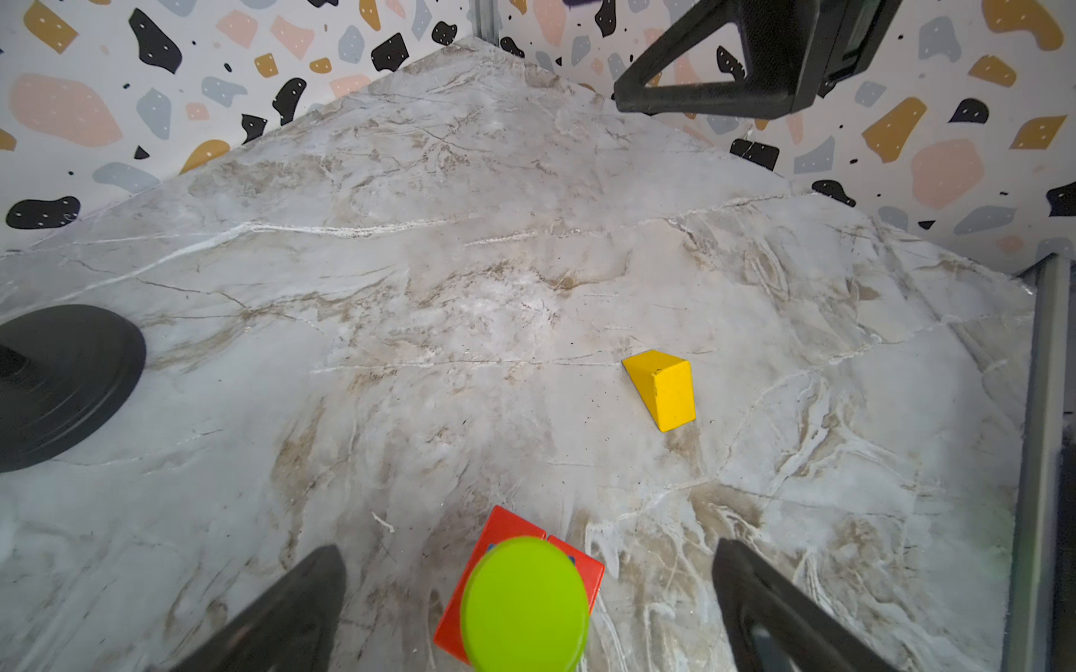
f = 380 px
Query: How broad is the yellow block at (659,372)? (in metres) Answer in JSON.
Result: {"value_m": 0.036}
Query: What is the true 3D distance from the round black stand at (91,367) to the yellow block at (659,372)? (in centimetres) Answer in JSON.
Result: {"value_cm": 38.3}
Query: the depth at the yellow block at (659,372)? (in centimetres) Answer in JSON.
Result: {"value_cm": 25.1}
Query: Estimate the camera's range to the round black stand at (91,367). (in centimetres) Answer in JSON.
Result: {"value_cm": 25.6}
